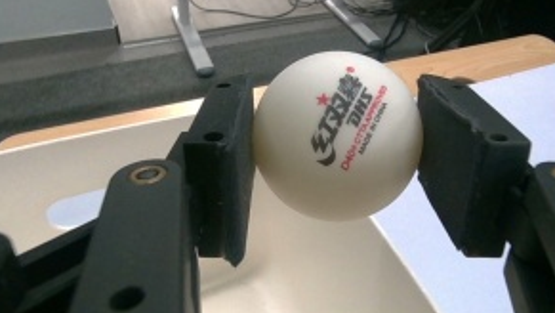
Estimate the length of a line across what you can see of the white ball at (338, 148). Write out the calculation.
Actual size ≈ 4.5 cm
Edges: (338, 52), (338, 220)
Size in the image = 220 - 52 = 168 px
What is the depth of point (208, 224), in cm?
8.7
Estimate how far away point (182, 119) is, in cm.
21.4
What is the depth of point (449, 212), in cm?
9.6
